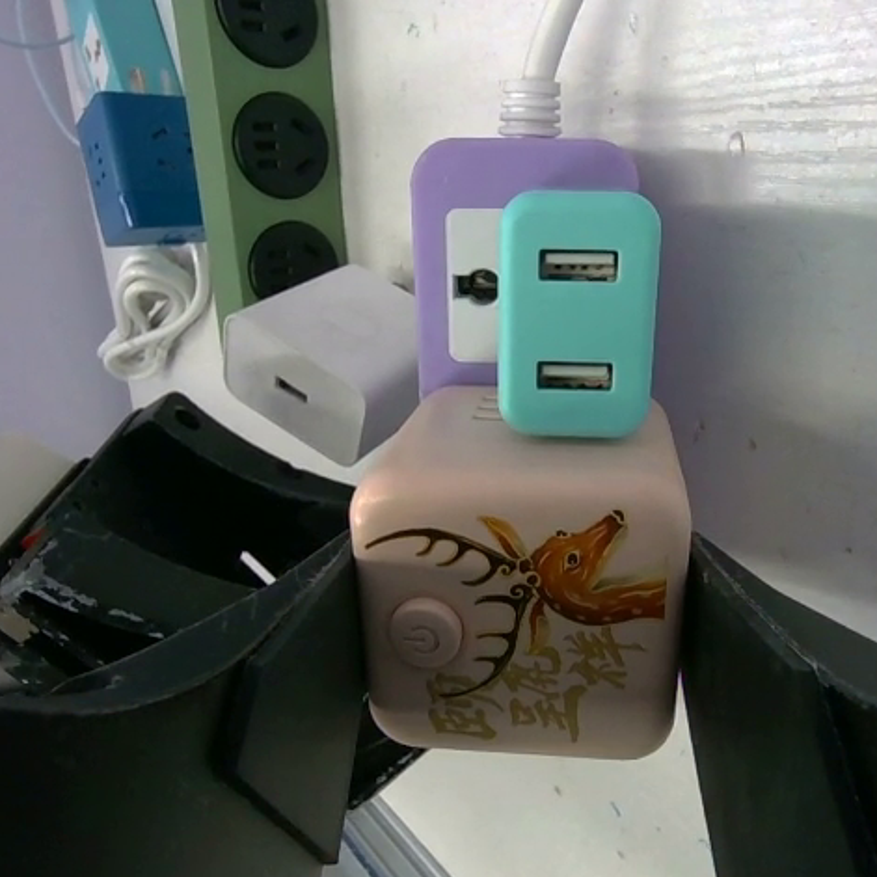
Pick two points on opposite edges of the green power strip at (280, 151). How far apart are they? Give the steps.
Real size ≈ 5.1 cm
Edges: (196, 162), (335, 144)
Size in the image = √((335 − 196)² + (162 − 144)²) = 140 px
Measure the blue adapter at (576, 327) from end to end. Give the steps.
Real size ≈ 4.0 cm
Edges: (572, 436), (582, 193)
Size in the image = √((582 − 572)² + (436 − 193)²) = 243 px
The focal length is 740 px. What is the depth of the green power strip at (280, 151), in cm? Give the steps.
Depth = focal length × real size ÷ size in the image = 740 × 5.1 ÷ 140 = 27.0 cm
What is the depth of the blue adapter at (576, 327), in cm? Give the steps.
Depth = focal length × real size ÷ size in the image = 740 × 4.0 ÷ 243 = 12.2 cm
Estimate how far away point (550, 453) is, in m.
0.12
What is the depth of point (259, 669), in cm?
8.3
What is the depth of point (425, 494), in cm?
11.8
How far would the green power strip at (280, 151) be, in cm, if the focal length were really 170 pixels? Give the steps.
Depth = focal length × real size ÷ size in the image = 170 × 5.1 ÷ 140 = 6.2 cm
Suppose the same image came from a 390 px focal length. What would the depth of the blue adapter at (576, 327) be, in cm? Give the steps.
Depth = focal length × real size ÷ size in the image = 390 × 4.0 ÷ 243 = 6.4 cm
